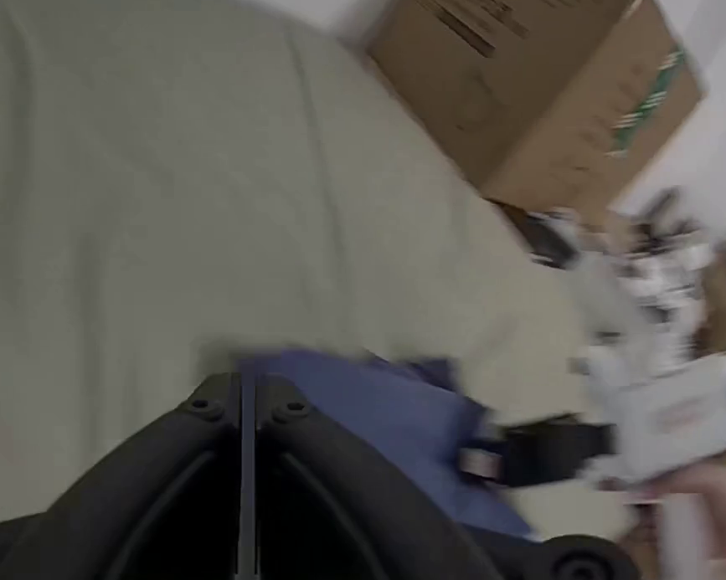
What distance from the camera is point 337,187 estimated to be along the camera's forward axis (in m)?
0.54

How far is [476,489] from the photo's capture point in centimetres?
37.9

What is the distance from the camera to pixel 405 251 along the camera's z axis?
21.72 inches

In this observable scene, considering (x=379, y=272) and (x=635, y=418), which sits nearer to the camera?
(x=379, y=272)

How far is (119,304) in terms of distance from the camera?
27.4 cm

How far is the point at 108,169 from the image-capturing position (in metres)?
0.33

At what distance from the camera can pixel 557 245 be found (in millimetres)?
999

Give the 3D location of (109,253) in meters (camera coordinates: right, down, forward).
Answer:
(-0.170, -0.020, 0.290)

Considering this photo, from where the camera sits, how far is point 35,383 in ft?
0.69

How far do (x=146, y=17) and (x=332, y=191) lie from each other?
14.69 inches

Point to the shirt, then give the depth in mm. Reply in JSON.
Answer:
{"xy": [372, 405], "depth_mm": 381}

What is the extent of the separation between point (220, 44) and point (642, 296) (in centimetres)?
89.2

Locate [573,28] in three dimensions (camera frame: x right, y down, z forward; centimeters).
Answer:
(40.5, -43.6, 73.0)

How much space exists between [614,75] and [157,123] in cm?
79.5

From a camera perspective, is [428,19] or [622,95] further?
[428,19]

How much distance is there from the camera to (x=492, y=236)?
0.78 m

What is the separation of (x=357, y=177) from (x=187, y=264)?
0.31 meters

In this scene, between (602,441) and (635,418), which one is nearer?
(602,441)
